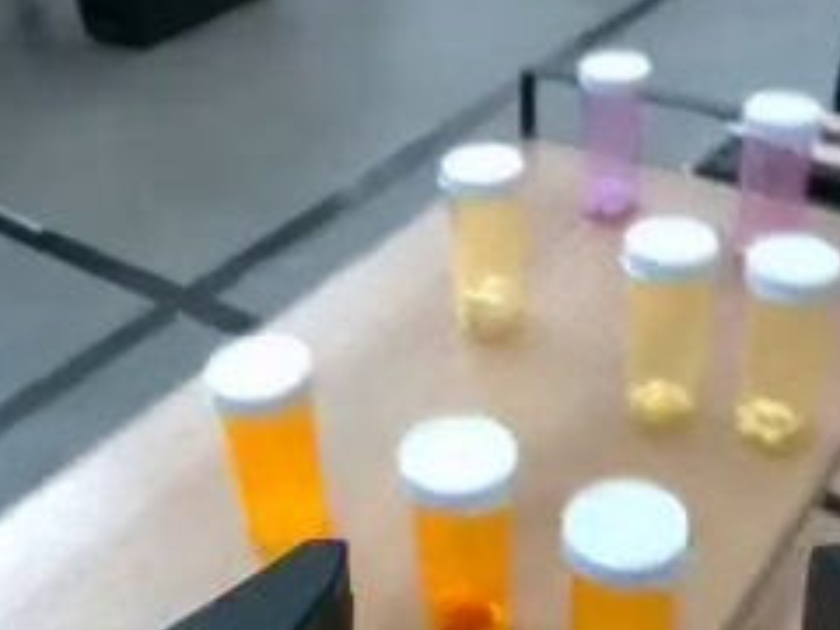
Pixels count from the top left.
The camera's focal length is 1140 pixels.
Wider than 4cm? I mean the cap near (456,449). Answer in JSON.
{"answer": false}
